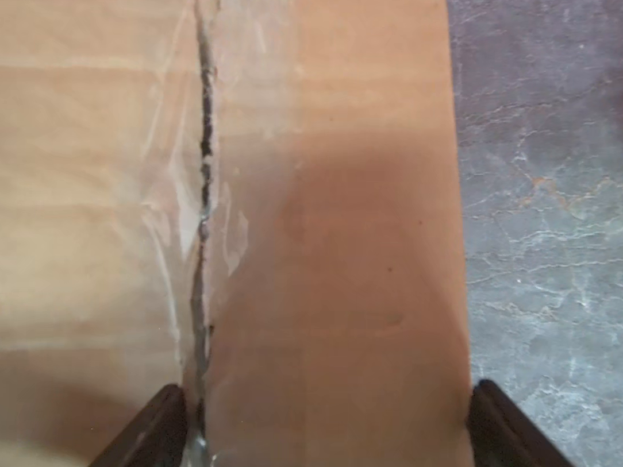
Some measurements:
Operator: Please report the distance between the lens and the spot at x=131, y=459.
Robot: 0.077 m
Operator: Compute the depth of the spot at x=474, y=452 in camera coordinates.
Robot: 0.091 m
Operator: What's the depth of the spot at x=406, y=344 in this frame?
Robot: 0.098 m
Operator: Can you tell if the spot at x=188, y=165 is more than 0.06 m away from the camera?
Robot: Yes
